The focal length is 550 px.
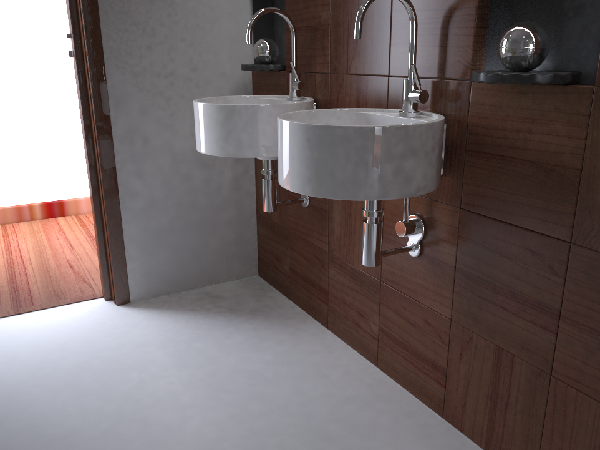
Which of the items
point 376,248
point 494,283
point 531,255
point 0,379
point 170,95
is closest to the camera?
point 531,255

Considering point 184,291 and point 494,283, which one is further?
point 184,291

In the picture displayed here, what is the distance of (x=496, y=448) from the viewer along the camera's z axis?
144 centimetres

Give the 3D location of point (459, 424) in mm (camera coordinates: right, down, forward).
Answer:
(448, 557, 1544)

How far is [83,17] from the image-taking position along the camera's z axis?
2.01 metres

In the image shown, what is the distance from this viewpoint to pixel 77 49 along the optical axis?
2.10 metres

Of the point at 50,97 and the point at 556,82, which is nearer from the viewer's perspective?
the point at 556,82

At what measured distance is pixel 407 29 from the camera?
4.90ft

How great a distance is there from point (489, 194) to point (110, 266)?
1617mm

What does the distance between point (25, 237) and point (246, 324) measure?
5.83 feet

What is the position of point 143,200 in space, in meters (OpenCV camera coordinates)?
(-0.65, -0.10, 2.29)

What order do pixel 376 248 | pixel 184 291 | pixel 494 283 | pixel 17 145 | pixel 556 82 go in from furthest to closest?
1. pixel 17 145
2. pixel 184 291
3. pixel 376 248
4. pixel 494 283
5. pixel 556 82

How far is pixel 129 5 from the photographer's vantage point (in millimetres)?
2081

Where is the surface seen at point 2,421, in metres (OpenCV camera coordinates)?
(-0.87, 0.57, 1.61)

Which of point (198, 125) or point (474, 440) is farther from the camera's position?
point (198, 125)

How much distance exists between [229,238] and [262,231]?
157 mm

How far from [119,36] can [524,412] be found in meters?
1.85

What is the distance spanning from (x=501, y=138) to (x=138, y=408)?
128 centimetres

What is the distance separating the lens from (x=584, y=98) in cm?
108

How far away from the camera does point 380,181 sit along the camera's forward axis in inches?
48.4

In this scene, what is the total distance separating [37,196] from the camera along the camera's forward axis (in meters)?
3.56

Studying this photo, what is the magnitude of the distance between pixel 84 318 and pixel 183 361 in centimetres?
57

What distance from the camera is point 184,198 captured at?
2.38m
